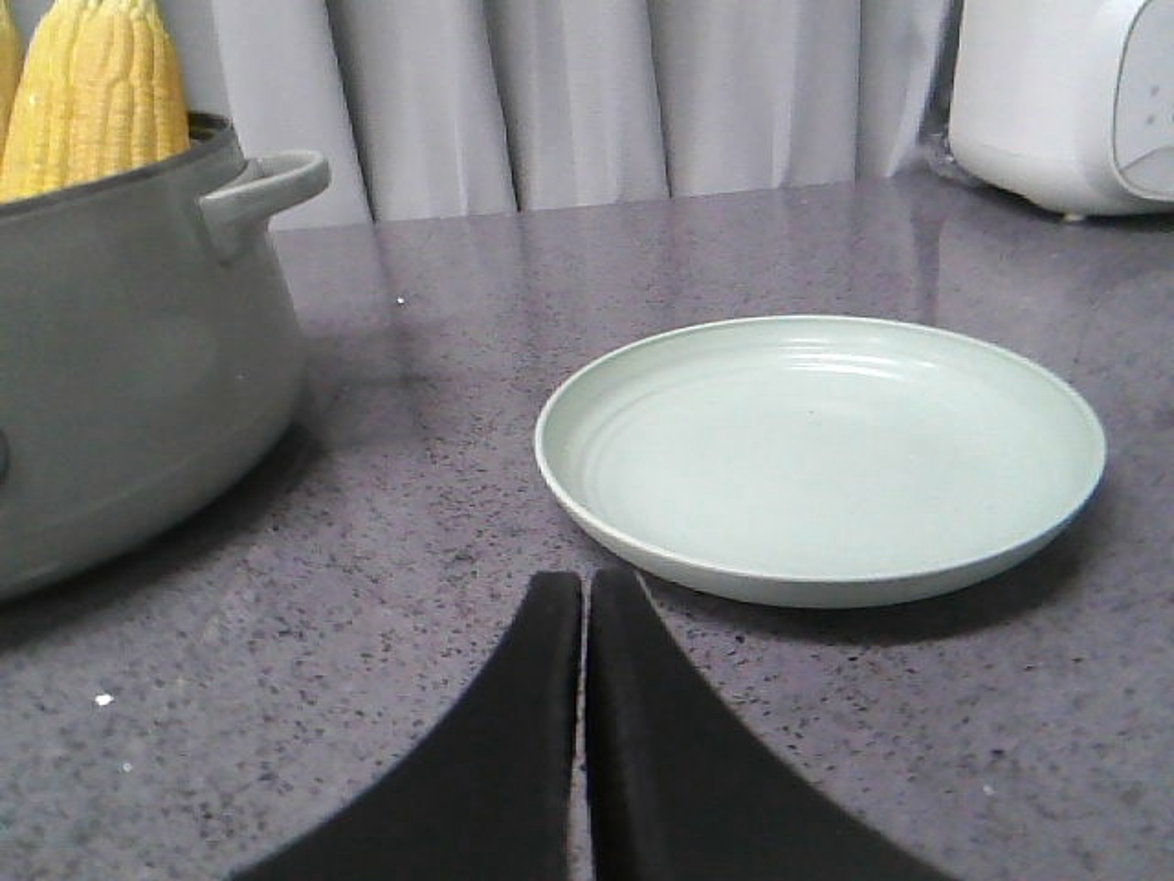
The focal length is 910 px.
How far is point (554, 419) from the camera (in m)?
0.360
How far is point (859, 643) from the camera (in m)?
0.269
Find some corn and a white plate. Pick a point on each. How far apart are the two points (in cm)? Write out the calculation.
Corn: at (99, 111), depth: about 37.0 cm
White plate: at (797, 459), depth: about 35.1 cm
Difference across the image: about 31.1 cm
Depth difference = 37.0 - 35.1 = 1.9 cm
Total distance = sqrt(difference across the image^2 + depth difference^2) = sqrt(31.1^2 + 1.9^2) = 31.2 cm
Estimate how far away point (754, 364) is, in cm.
41.6
